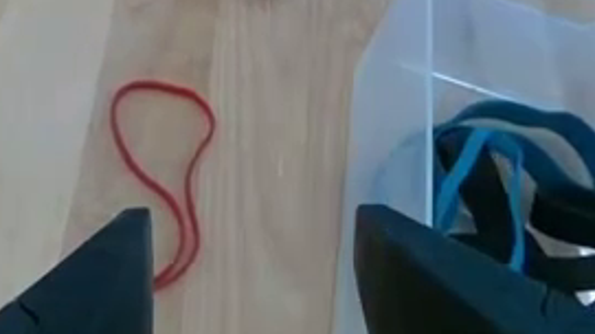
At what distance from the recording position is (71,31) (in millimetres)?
297

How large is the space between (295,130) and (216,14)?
2.72 inches

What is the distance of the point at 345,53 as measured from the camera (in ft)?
1.150

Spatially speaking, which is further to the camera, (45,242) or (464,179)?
(464,179)

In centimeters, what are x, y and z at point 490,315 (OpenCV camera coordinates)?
(1.8, 1.4, 7.4)

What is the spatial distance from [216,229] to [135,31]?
9.9cm

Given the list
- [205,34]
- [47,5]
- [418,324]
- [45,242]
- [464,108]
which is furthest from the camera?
[464,108]

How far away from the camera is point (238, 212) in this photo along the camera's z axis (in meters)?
0.288

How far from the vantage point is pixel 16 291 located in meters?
0.240

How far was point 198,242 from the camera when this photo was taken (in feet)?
0.899

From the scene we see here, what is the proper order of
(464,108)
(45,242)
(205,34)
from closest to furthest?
1. (45,242)
2. (205,34)
3. (464,108)

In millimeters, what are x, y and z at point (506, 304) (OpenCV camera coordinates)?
(20, 14, 77)

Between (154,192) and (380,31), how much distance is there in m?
0.128

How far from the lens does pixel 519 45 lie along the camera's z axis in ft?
1.312

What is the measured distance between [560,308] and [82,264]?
51 millimetres

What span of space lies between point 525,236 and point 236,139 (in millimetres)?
123

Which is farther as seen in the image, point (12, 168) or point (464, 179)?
point (464, 179)

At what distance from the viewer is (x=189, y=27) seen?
0.322 meters

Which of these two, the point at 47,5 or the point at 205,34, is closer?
the point at 47,5

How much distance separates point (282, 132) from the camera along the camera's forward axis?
0.314 meters

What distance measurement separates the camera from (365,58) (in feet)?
1.124

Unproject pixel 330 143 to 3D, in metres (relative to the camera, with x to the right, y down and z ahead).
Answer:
(0.013, -0.011, 0.321)

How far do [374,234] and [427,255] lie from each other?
1.3cm
